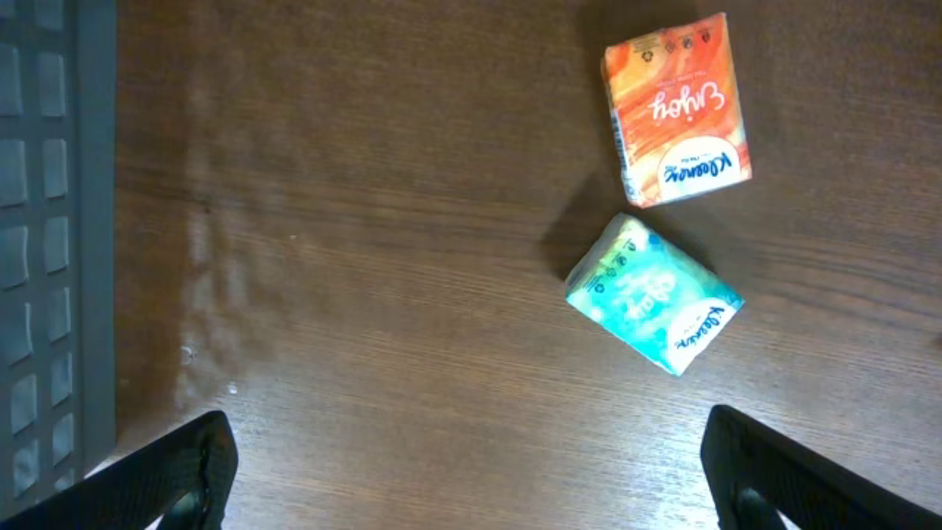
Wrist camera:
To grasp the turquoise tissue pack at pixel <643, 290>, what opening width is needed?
~5.2 centimeters
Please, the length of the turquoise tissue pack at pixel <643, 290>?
~7.5 centimeters
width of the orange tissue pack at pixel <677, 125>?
~5.4 centimeters
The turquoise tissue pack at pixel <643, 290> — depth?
~23.5 centimeters
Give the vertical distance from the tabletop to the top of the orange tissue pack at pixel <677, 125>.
~3.0 centimeters
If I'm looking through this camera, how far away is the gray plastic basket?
~20.9 centimeters
